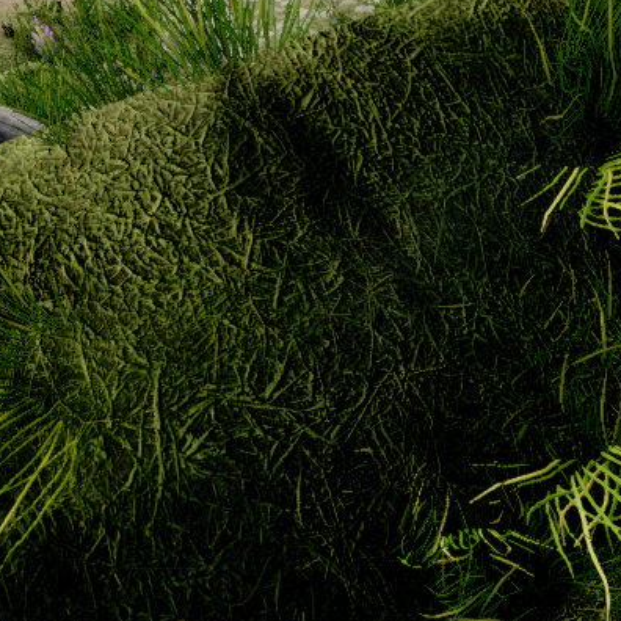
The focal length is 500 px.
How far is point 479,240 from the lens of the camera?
1940mm

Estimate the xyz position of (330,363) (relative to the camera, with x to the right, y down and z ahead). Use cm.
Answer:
(7, 18, 171)

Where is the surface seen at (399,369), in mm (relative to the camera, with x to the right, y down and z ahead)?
(316, 207, 1730)

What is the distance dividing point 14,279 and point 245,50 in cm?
123

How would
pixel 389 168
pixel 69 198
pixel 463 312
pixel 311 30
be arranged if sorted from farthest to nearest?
pixel 311 30
pixel 69 198
pixel 389 168
pixel 463 312

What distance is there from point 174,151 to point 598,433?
6.41 ft

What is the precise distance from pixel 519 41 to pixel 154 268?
1884 millimetres

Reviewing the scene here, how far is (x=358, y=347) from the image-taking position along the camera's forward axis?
1735 mm

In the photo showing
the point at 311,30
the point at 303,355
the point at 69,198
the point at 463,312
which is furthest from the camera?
the point at 311,30

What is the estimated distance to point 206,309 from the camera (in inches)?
69.6

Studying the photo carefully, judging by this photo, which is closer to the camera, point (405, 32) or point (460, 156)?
point (460, 156)

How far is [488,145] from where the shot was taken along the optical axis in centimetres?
206

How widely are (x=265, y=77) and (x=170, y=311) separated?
104 centimetres

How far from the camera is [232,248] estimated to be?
1.85 meters

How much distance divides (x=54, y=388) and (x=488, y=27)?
2.29m

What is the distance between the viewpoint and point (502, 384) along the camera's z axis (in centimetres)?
178

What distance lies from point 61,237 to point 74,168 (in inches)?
13.1

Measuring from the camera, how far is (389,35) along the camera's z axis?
2.17 m

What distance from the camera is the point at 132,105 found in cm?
223

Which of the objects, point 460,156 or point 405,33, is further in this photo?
point 405,33

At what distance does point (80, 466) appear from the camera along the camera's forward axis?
5.33 feet

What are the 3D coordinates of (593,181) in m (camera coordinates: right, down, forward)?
(1.29, -0.59, 2.12)

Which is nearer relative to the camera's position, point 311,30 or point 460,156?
point 460,156
